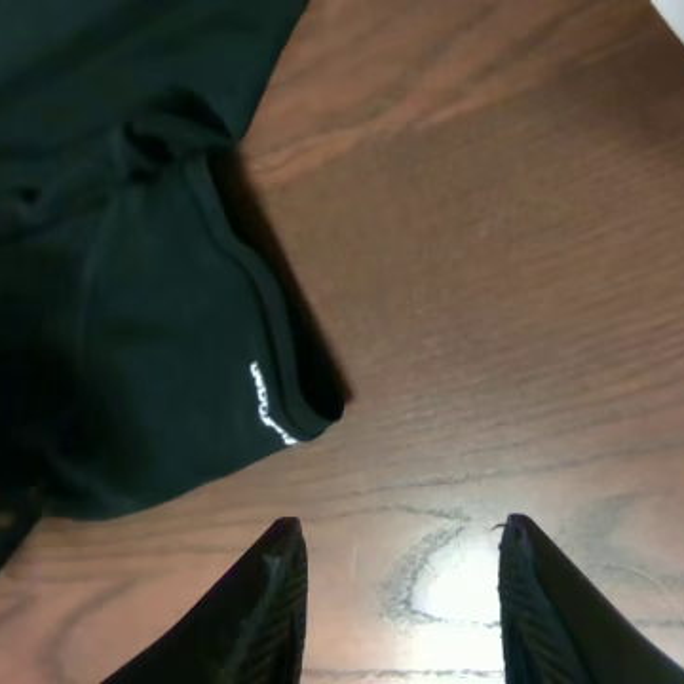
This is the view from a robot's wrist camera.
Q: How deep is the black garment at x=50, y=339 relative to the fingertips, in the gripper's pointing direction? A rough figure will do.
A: 0.25 m
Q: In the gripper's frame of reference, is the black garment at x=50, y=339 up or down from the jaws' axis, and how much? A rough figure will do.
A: down 0.07 m
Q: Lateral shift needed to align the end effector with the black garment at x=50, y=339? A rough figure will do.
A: left 0.20 m
